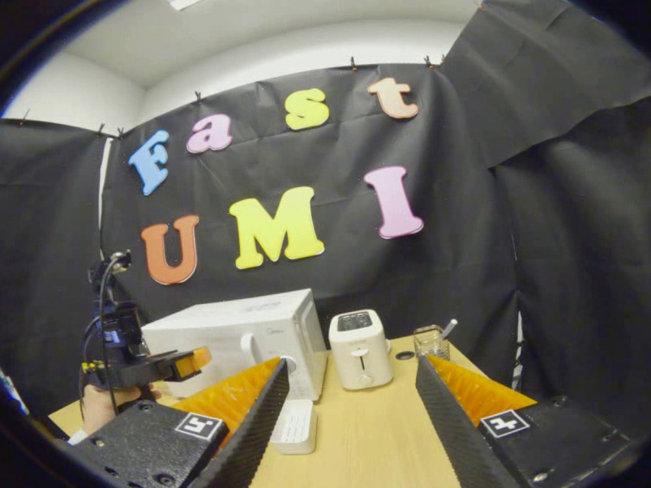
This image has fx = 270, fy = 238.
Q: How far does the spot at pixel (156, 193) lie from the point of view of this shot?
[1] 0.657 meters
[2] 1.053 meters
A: [2]
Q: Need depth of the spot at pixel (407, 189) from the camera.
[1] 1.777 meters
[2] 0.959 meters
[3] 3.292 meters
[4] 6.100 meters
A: [2]
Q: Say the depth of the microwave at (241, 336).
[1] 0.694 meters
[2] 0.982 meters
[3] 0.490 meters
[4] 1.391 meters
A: [3]
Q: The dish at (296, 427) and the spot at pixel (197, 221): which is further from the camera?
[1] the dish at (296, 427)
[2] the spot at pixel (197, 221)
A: [2]
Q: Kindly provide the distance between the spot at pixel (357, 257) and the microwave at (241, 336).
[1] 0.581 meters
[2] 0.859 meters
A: [1]
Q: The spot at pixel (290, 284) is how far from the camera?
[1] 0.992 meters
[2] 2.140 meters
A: [1]
